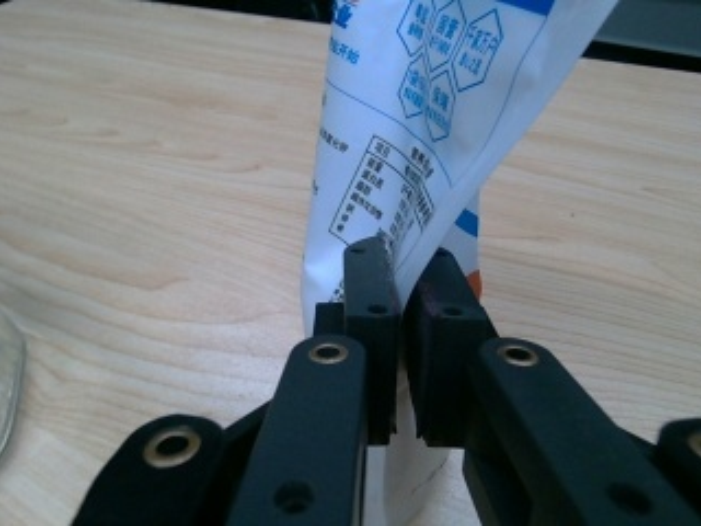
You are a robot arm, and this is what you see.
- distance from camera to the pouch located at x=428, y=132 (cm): 9.6
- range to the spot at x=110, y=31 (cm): 47.6
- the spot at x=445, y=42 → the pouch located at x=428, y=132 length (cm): 1.7
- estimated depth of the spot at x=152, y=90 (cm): 38.0
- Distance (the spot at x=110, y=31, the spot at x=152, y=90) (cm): 15.8
